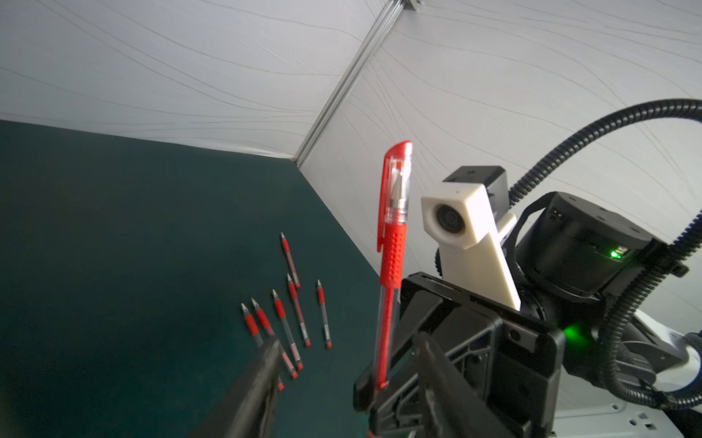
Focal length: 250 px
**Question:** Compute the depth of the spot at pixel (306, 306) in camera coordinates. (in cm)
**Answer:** 47.5 cm

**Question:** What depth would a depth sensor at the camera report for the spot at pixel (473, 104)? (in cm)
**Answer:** 59.9 cm

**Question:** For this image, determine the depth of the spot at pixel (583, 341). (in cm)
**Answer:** 18.2 cm

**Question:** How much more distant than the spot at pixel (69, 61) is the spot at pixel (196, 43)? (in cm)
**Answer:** 8.9 cm

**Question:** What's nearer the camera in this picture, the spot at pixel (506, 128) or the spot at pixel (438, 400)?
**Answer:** The spot at pixel (438, 400)

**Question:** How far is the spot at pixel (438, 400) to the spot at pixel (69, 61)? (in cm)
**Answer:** 60.5 cm

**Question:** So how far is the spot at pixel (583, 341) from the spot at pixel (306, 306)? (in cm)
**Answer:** 39.7 cm

